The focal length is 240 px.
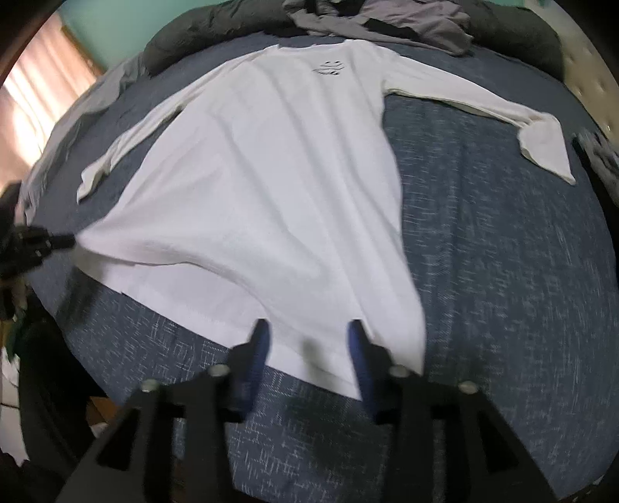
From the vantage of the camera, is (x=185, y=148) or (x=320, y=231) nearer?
(x=320, y=231)

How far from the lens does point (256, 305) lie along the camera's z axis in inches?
7.33

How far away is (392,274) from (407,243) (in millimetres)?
36

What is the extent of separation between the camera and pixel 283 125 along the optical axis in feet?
0.887

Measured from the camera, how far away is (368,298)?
17.1 centimetres

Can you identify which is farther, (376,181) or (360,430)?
(376,181)

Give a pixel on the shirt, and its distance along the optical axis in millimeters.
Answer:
[270,185], 233 millimeters

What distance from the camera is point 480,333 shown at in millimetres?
141

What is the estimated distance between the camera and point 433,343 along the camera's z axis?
0.482ft

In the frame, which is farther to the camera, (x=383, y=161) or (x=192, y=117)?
(x=192, y=117)

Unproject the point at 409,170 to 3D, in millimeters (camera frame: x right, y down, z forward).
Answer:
(107, -102, 222)

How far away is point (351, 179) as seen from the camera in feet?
0.710

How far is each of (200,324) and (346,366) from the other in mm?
128

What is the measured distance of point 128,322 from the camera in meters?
0.208

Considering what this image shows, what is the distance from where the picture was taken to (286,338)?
0.562 feet

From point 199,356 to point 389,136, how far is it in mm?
313

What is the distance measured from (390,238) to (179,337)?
206mm

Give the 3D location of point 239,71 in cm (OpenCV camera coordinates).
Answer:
(-15.9, -43.9, 38.4)
